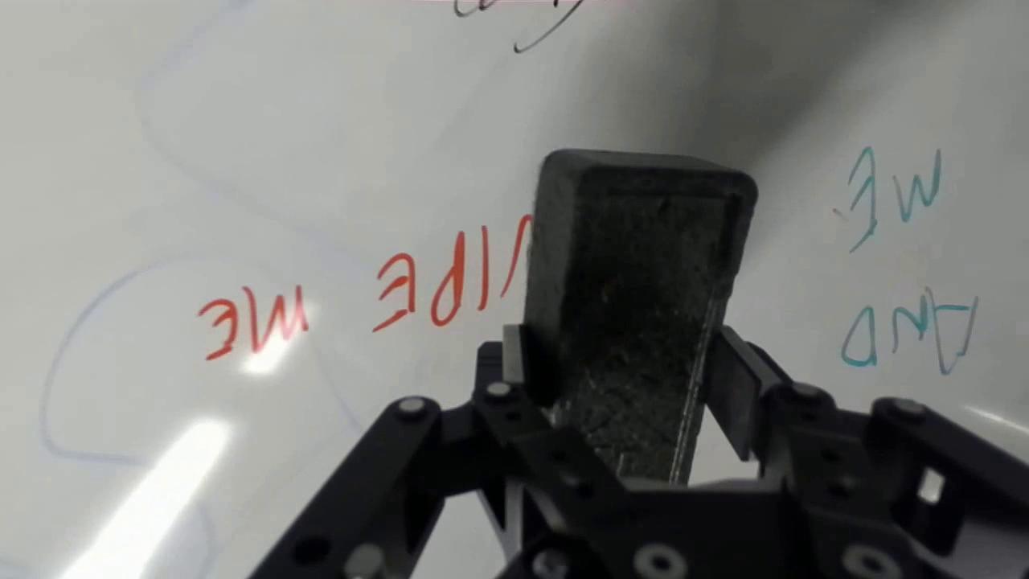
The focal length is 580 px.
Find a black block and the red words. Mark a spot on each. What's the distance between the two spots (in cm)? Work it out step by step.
Black block: at (635, 293), depth ≈ 14.8 cm
Red words: at (459, 282), depth ≈ 24.7 cm
Offset in the image plane ≈ 5.4 cm
Depth offset = 24.7 - 14.8 = 9.9 cm
Straight-line distance = sqrt(offset in the image plane^2 + depth offset^2) = sqrt(5.4^2 + 9.9^2) = 11.3 cm
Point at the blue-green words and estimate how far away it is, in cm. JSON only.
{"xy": [909, 330], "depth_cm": 29.9}
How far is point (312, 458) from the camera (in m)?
0.245
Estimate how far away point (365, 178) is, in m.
0.233
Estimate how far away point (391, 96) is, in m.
0.230
